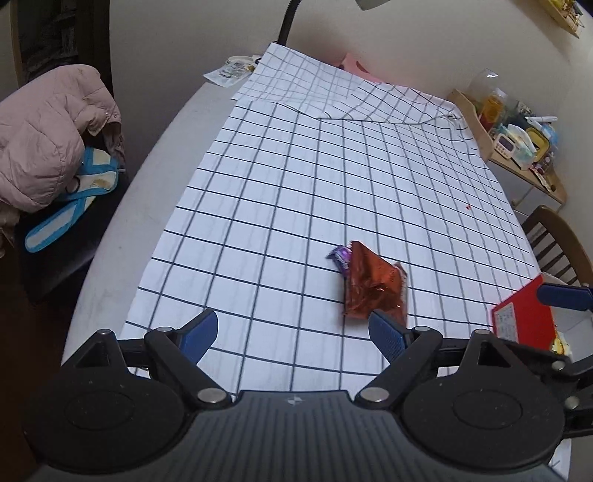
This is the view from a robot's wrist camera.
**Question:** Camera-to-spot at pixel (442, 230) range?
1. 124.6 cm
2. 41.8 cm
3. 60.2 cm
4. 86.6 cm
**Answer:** 2

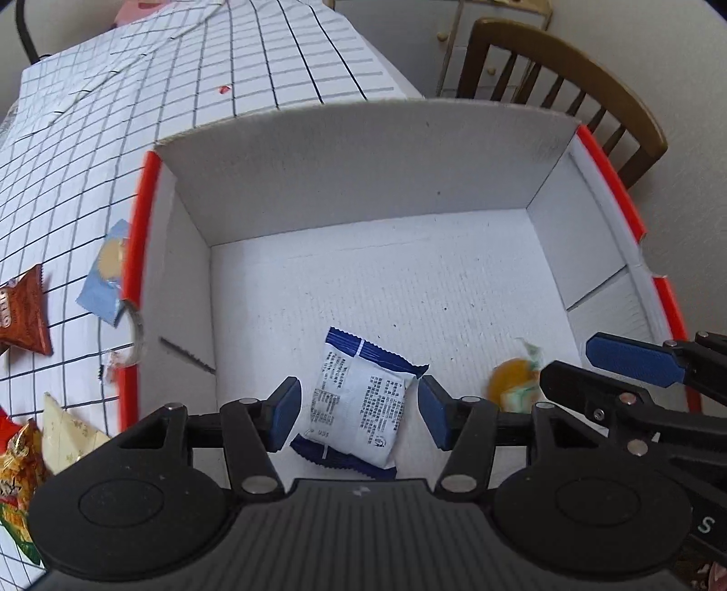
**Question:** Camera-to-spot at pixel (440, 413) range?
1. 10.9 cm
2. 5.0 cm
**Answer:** 1

